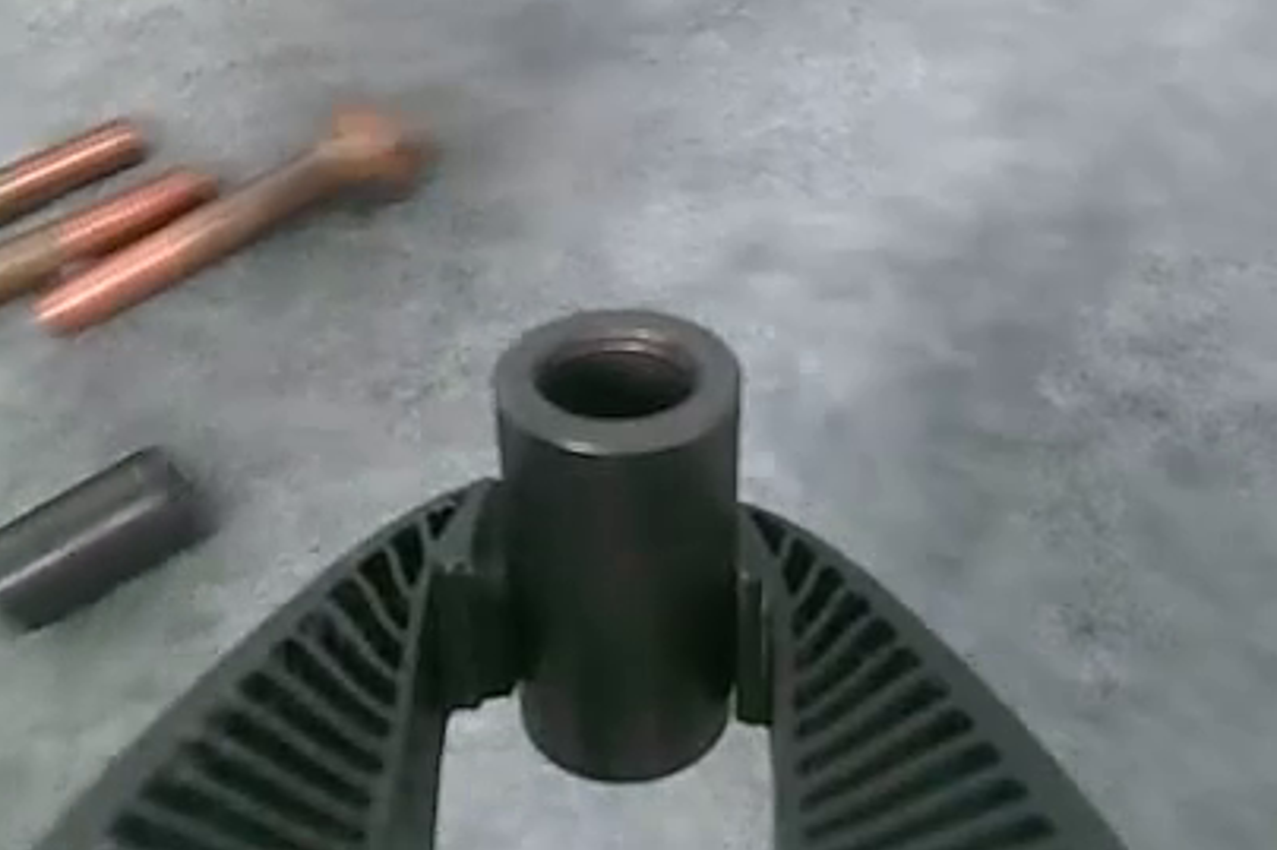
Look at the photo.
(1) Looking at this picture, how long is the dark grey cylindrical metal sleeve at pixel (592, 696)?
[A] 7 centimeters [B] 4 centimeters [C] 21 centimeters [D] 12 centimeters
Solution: [B] 4 centimeters
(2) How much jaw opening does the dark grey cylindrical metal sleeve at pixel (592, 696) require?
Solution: 2 centimeters
